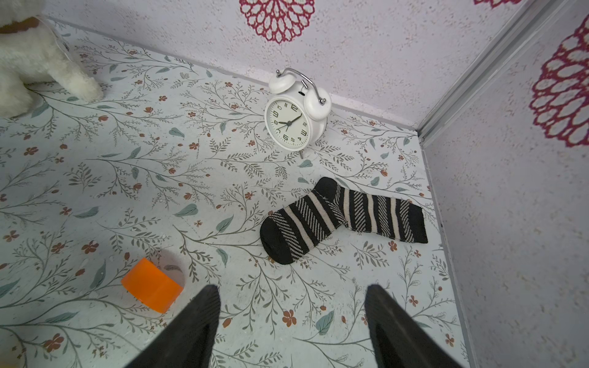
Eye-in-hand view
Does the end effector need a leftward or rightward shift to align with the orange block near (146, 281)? Left!
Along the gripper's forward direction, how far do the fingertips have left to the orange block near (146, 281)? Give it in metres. Around 0.099 metres to go.
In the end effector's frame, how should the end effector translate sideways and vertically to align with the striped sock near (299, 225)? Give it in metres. To center the striped sock near (299, 225) on the tool axis, the gripper moves 0.010 metres right and 0.126 metres down.
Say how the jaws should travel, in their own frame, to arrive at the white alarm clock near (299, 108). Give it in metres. Go 0.009 metres right, 0.036 metres up and 0.289 metres forward.
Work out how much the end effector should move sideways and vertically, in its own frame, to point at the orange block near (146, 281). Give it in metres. Aligning the claw with the orange block near (146, 281) in the gripper frame takes 0.169 metres left and 0.115 metres down.
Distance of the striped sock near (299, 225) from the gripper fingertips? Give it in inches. It's 9.7 inches.
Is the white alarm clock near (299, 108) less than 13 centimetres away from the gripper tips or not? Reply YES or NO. NO
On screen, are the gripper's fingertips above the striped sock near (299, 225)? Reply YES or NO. NO.
